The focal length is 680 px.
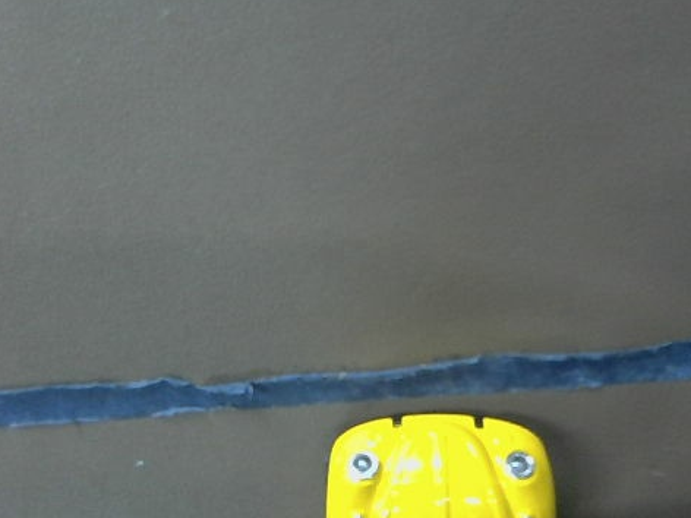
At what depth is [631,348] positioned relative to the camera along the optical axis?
5.71 inches

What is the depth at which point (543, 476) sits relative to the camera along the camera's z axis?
5.49 inches

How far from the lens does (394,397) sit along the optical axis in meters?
0.153

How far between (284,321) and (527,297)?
0.052 meters

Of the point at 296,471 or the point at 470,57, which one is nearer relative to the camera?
the point at 470,57

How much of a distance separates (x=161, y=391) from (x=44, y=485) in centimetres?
3.9

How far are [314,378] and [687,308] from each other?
82 millimetres

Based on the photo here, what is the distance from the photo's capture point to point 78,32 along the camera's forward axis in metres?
0.131

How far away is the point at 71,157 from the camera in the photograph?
0.140 m

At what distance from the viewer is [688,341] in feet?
0.471

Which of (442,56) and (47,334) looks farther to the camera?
(47,334)

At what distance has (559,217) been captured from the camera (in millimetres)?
137

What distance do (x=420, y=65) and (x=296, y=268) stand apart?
49mm

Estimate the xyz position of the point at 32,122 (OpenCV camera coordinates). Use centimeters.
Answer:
(-6.2, -2.7, 13.8)

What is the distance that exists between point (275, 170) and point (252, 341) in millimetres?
38

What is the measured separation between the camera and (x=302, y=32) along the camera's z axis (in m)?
0.128

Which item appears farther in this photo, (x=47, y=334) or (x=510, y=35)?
(x=47, y=334)

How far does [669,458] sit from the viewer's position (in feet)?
0.503

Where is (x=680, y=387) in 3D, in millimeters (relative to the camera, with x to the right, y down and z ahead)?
(74, 28, 147)

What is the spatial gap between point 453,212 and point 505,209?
0.035ft

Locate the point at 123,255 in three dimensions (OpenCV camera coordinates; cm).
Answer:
(-4.6, -0.1, 14.6)
